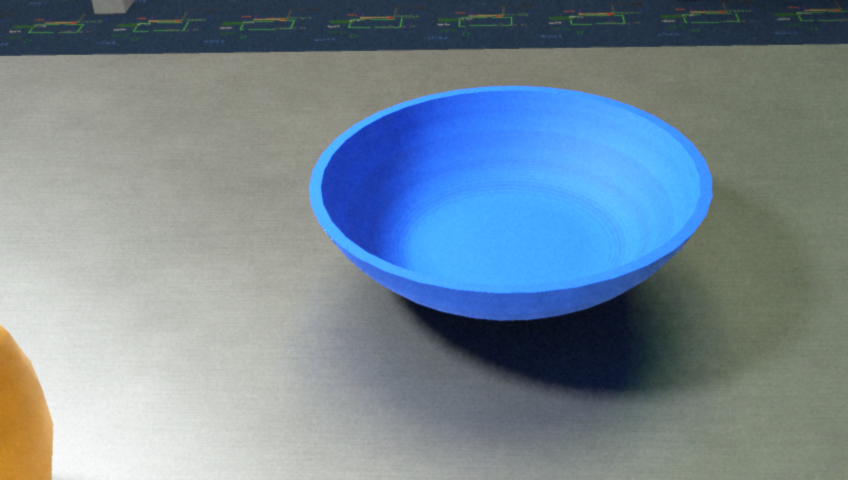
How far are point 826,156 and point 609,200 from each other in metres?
0.079

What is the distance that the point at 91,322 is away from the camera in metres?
0.280

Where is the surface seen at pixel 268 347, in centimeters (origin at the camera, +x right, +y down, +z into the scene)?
(-3.9, 2.7, 26.9)

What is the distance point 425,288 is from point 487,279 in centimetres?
4.0

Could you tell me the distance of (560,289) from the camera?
0.784ft

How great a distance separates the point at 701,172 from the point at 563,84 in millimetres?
114

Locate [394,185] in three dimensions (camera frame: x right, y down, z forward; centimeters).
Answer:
(-0.8, -1.6, 30.9)

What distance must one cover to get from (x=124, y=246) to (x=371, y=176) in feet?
0.241

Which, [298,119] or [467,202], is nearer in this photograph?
[467,202]

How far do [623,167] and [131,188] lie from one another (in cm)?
15.0

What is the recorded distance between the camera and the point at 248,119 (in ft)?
1.219

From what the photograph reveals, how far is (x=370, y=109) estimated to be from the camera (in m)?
0.374

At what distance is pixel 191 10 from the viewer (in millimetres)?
2130

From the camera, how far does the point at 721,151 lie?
33.9 centimetres

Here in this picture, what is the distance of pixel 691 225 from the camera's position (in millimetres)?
257

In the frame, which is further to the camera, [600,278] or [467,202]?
[467,202]

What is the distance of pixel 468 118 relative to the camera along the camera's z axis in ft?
1.056

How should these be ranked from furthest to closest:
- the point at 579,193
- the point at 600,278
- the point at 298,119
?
the point at 298,119 > the point at 579,193 > the point at 600,278

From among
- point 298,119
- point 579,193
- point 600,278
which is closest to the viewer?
point 600,278

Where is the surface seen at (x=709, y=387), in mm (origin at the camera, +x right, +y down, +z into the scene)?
(66, 34, 250)

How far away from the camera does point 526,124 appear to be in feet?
1.054

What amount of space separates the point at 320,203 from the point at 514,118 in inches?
3.03
